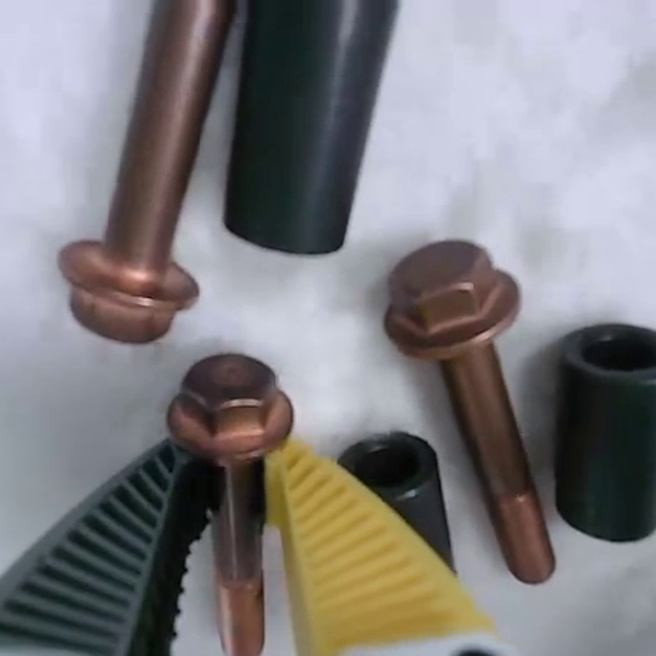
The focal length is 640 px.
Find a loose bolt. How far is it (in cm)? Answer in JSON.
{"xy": [461, 371], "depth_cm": 10.7}
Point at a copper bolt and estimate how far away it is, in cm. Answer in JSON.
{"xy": [228, 404], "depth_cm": 10.2}
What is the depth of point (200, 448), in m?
0.105
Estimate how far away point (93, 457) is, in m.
0.129
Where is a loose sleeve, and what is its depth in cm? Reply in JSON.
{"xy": [618, 429], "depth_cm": 10.6}
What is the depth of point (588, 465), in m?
0.112
